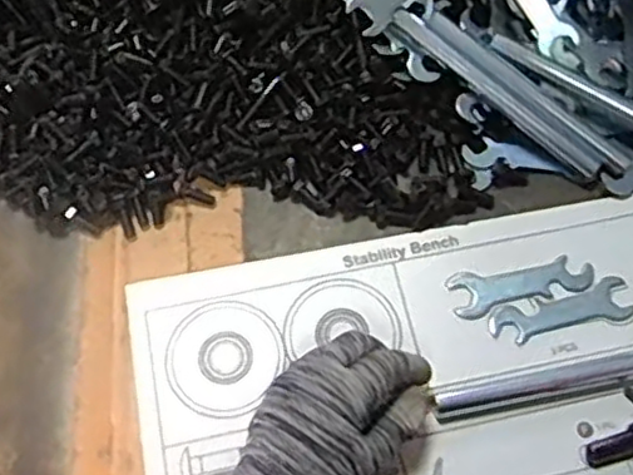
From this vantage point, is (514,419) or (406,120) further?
(406,120)

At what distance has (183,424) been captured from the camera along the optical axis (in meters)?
0.491

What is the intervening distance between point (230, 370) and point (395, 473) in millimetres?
118

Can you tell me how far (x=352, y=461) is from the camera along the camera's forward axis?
42.7 centimetres

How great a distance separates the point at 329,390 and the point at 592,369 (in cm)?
18.5

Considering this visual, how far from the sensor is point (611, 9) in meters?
0.594

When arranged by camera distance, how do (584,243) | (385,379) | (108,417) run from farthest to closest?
(584,243) > (108,417) > (385,379)

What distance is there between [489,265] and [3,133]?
13.46 inches

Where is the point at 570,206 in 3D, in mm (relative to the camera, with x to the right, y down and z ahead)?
(177, -22, 565)

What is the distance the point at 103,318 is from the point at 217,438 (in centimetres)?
10.9

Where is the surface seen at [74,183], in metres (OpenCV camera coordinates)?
(-0.159, -0.035, 0.542)

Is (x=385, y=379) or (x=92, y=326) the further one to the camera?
(x=92, y=326)

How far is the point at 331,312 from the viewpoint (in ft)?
1.716

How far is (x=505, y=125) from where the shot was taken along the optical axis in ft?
1.898

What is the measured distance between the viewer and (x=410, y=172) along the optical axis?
57.0 centimetres

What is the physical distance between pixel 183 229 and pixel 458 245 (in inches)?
7.31

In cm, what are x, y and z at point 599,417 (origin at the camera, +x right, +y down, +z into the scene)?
(17.4, 11.1, 49.8)

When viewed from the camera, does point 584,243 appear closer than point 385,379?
No

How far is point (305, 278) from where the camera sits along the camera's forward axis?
0.534m

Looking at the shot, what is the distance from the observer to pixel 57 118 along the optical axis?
21.61 inches

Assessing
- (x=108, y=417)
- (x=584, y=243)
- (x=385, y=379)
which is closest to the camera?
(x=385, y=379)

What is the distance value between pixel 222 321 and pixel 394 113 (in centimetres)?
18.8

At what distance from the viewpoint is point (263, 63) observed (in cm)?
57.8
